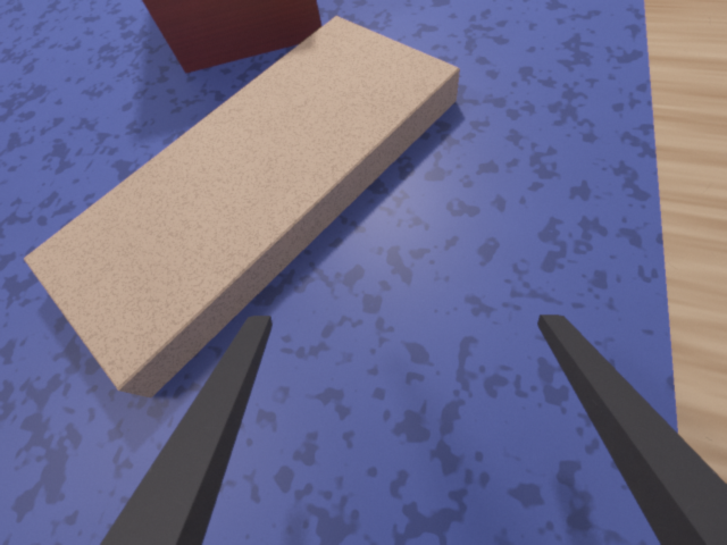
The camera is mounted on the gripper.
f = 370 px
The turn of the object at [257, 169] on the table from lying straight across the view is 48 deg.
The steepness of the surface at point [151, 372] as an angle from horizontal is 90 deg.
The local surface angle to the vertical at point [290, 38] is 0 deg.
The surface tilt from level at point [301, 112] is 0 deg.
